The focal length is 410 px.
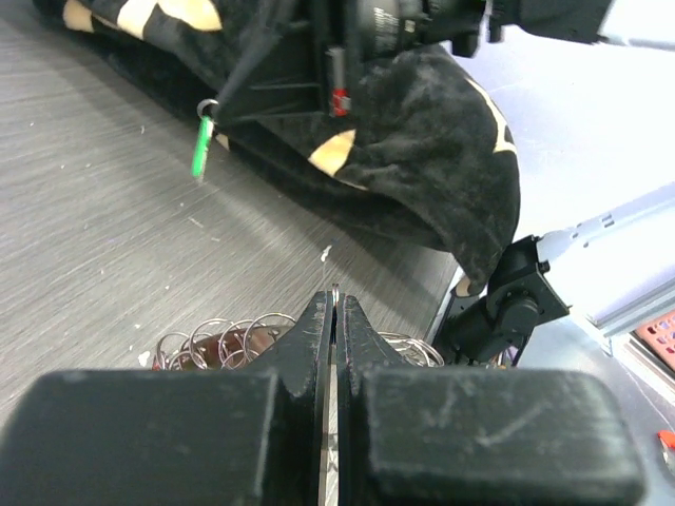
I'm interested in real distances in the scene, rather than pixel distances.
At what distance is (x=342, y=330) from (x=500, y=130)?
39.0 cm

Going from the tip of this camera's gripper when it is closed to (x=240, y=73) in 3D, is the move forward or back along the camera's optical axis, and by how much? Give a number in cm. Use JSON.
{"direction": "forward", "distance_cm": 13.3}

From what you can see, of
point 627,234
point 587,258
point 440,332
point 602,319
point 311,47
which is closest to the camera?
point 311,47

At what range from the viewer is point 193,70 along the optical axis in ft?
1.34

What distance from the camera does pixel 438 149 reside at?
1.345 feet

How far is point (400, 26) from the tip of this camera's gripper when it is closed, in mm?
216

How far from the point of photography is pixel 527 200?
69.7 cm

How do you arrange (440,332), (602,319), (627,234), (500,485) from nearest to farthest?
(500,485), (627,234), (440,332), (602,319)

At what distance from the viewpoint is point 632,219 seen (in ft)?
1.16

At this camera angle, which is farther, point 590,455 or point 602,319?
point 602,319

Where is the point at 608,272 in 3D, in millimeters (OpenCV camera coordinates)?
(252, 16, 381)

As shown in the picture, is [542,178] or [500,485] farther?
[542,178]

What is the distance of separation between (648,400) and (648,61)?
1.672 ft

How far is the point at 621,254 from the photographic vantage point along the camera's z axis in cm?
36.5

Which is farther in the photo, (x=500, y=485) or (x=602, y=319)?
(x=602, y=319)

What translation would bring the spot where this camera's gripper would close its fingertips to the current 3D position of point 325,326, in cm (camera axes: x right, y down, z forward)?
(-0.1, 0.2, -4.1)

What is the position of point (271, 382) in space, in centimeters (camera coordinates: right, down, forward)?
(-0.6, 1.2, 3.9)

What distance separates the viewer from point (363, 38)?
271mm

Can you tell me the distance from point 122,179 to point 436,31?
0.31m

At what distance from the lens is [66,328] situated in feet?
0.96

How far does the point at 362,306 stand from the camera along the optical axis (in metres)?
0.46

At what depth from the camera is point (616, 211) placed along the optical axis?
37.0cm

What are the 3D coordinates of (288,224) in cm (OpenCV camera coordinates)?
(-5.7, -3.6, 48.3)

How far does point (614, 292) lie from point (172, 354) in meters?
0.71

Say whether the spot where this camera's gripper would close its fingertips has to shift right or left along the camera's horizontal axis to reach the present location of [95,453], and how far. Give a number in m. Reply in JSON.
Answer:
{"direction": "left", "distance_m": 0.016}

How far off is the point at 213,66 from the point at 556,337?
60.2 centimetres

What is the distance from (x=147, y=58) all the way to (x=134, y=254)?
0.774 ft
